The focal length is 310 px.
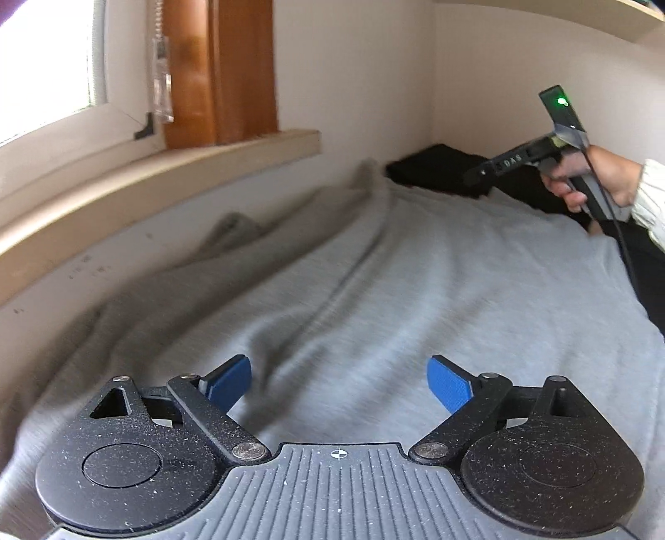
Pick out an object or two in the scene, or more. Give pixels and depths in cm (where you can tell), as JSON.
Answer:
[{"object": "window sill", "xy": [166, 165]}, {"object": "grey sweatshirt", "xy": [395, 283], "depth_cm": 23.0}]

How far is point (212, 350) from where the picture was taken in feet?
0.580

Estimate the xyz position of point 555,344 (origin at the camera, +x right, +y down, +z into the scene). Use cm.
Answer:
(15.6, 4.3, 18.1)

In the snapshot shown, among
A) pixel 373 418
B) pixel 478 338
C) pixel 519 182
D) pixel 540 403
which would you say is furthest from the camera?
pixel 519 182

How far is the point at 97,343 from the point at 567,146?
488mm

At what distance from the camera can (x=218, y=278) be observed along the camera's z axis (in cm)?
22.4

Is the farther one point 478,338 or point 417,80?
point 417,80

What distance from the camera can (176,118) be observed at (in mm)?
254

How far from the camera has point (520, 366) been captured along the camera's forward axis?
169 mm

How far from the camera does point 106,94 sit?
199mm

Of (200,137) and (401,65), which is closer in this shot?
(200,137)

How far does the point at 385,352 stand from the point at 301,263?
0.105 meters

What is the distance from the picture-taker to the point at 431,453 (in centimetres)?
6.0

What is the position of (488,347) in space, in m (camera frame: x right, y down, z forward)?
(0.099, 0.041, 0.186)

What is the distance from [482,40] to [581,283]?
66.8 centimetres

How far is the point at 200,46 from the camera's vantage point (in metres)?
0.193

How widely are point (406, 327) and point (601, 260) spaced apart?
0.304 m

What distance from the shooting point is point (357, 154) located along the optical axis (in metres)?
0.462
